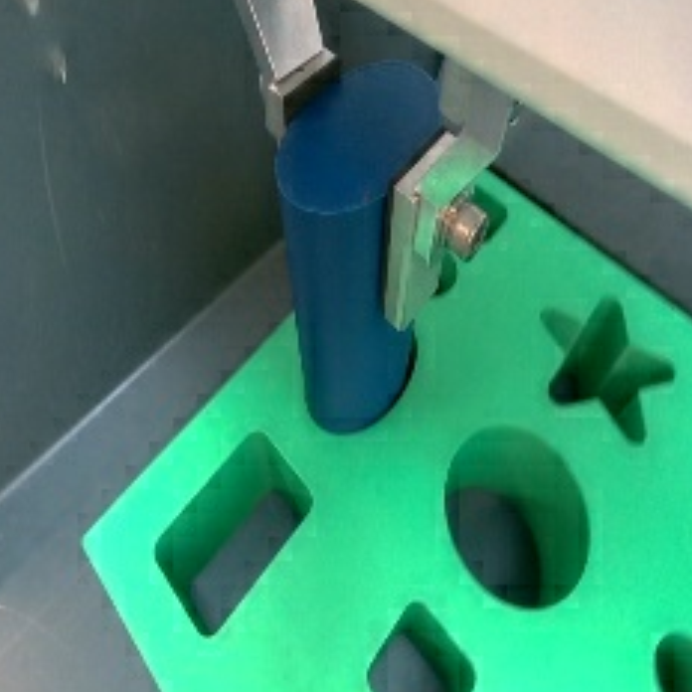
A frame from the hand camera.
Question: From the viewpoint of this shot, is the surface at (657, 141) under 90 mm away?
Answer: yes

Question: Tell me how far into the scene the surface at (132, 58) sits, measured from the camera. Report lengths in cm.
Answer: Estimated at 19.9 cm.

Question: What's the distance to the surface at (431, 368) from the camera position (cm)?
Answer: Maybe 20.1 cm.

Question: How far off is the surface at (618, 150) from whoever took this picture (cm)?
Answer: I'd say 6.8 cm.

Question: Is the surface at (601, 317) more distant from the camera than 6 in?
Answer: yes

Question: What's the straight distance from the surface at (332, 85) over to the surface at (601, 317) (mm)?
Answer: approx 162 mm

